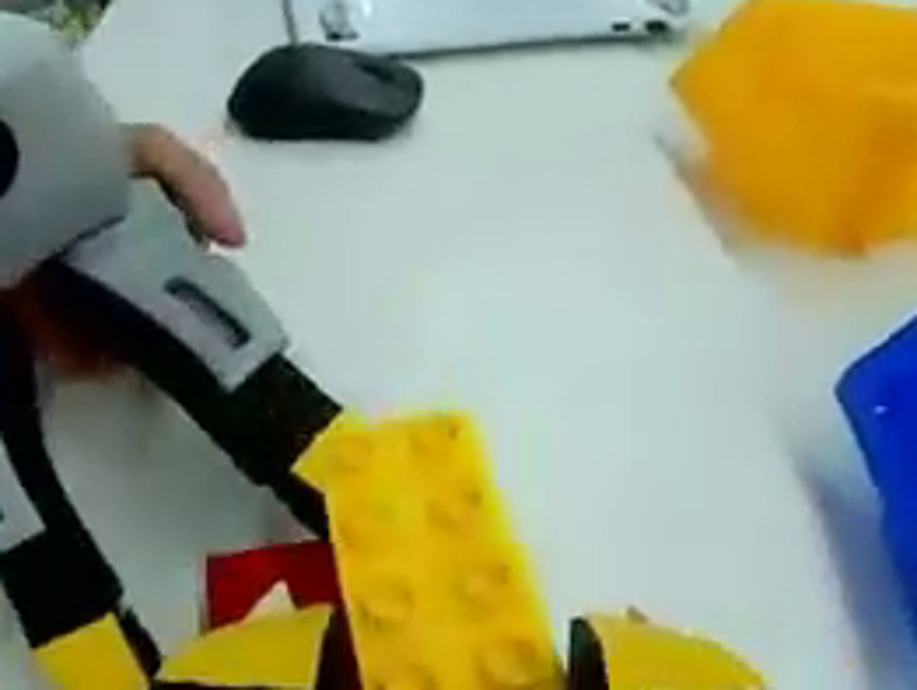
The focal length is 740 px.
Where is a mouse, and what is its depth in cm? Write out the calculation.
Location: (295, 89)
Endpoints: (236, 90), (421, 97)
Apparent size = sqrt((421 - 236)^2 + (97 - 90)^2) = 185 px
True size ≈ 9.1 cm
Distance = focal length * true size / apparent size = 740 * 9.1 / 185 = 36.4 cm
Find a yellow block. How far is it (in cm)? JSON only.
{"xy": [435, 586], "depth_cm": 11.3}
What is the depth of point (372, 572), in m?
0.12
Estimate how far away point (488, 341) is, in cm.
24.2
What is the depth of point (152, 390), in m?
0.22
